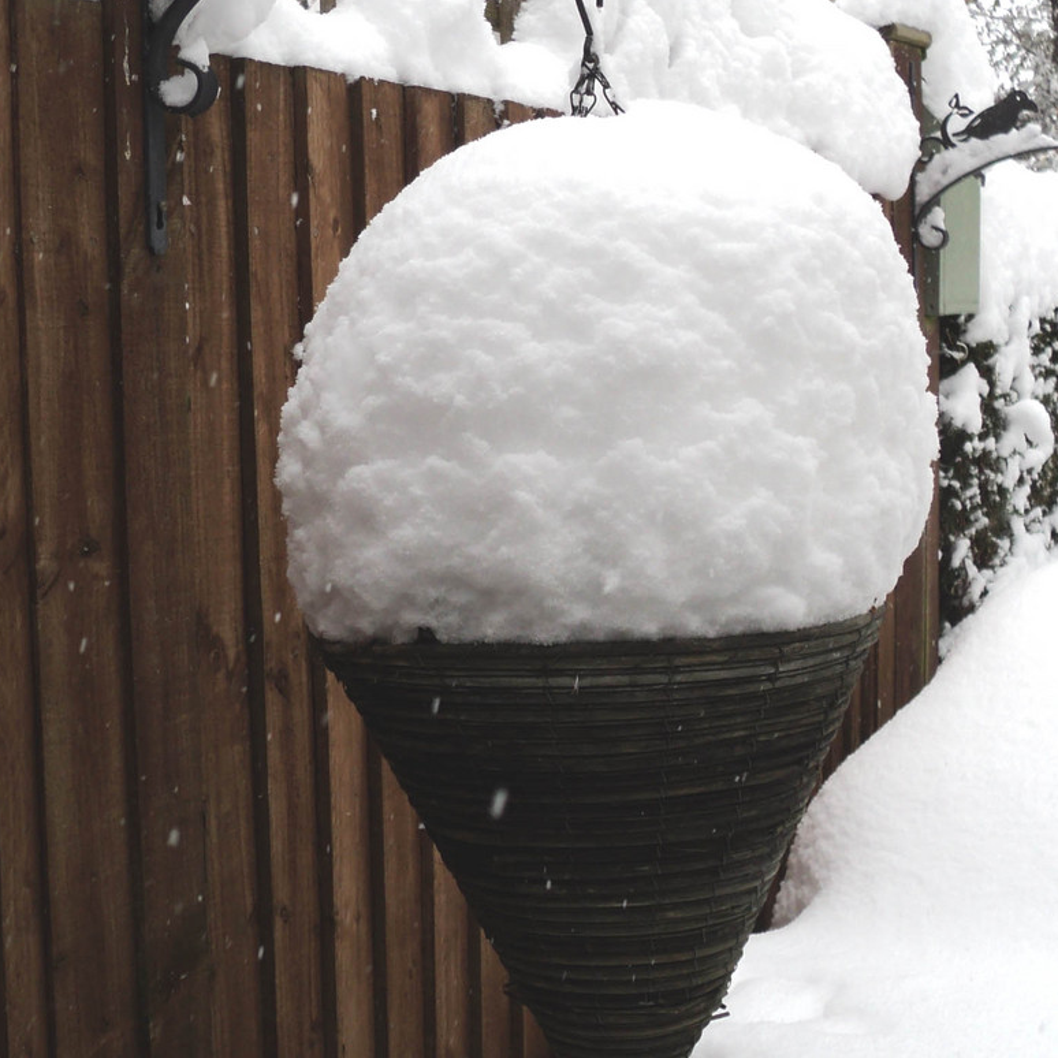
For the large snowball, the width is 32 cm.
Ranking the large snowball and the hanging chain by depth, the farther comes out as the hanging chain.
